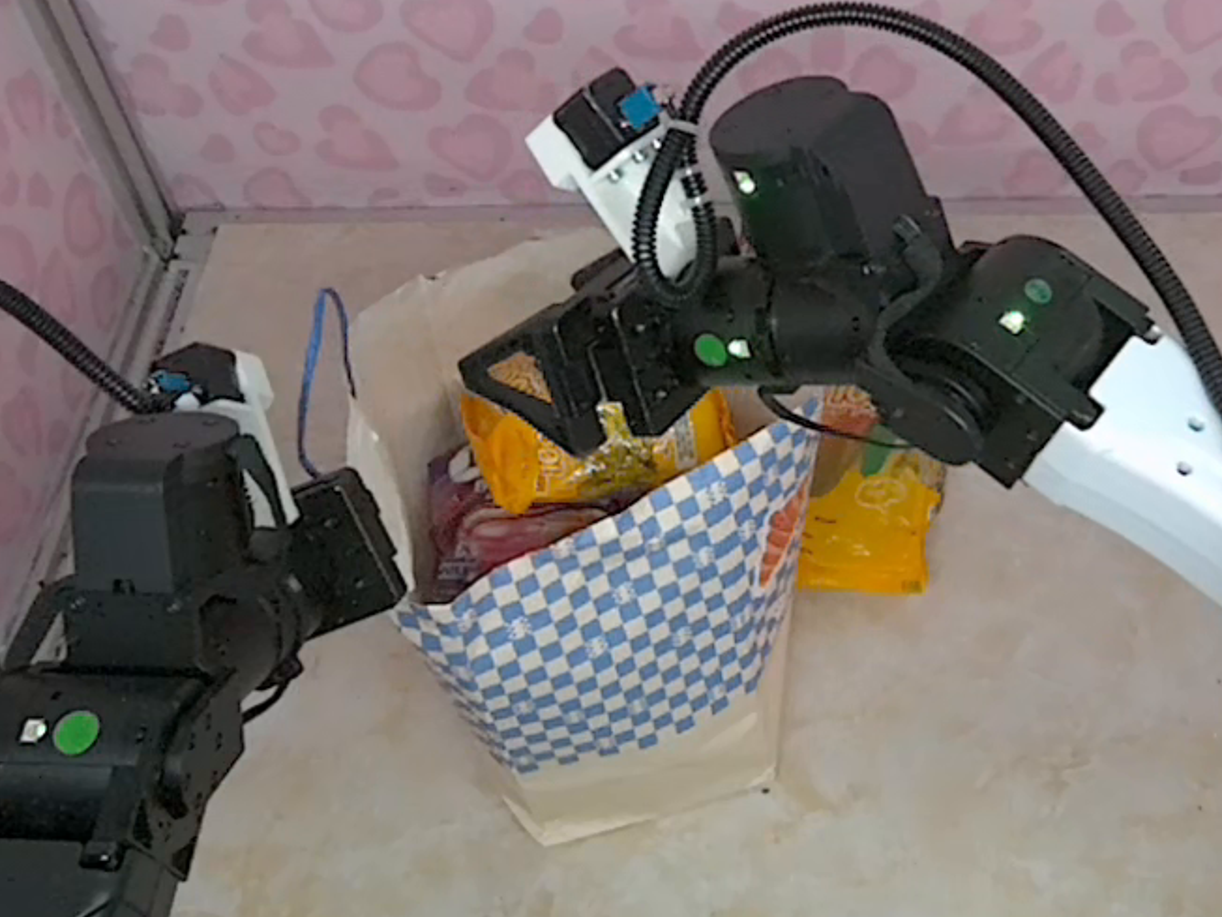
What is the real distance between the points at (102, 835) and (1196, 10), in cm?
96.2
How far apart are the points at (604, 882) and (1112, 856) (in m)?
0.317
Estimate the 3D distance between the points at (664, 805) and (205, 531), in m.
0.438
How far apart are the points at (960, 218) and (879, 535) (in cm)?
36.0
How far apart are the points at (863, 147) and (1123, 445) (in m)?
0.140
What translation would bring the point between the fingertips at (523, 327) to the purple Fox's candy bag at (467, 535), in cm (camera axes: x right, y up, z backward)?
-6.7, -12.8, -19.2
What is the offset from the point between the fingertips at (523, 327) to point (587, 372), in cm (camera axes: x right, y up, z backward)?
4.1, -1.9, 8.4
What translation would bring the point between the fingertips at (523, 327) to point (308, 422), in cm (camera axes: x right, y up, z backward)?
-10.6, -4.7, -0.8
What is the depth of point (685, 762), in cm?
81.8
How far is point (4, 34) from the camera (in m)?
1.036
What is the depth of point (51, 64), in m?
1.086
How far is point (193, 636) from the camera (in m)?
0.523
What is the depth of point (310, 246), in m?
1.212
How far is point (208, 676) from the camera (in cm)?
52.8
